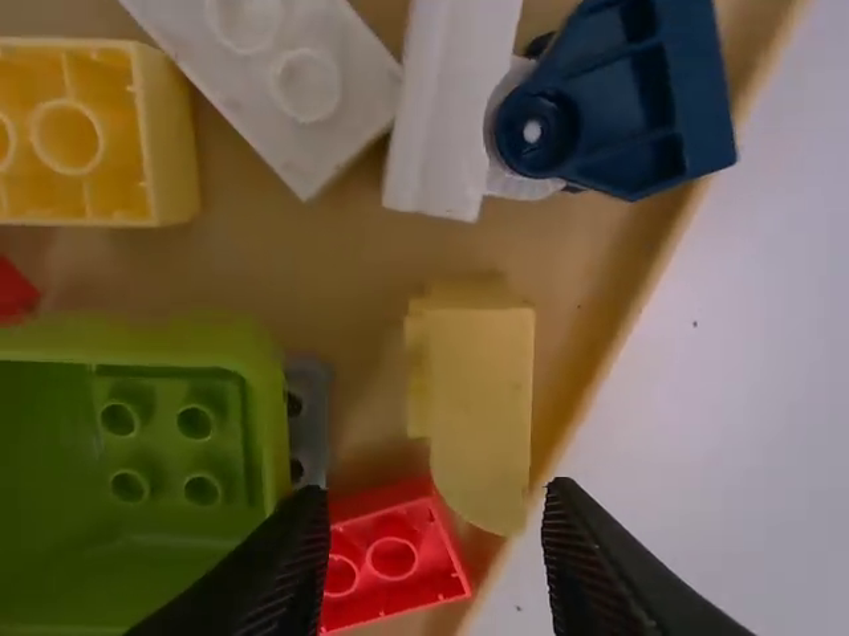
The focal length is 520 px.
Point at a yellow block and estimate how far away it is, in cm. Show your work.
Pixel: (467, 330)
Edges: (409, 406), (531, 406)
Size in the image = 531 - 409 = 122 px
Real size ≈ 2.3 cm
Depth = focal length · real size / size in the image = 520 · 2.3 / 122 = 9.8 cm
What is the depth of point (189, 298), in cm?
12.6
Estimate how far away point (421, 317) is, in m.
0.09
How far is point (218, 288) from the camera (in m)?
0.12
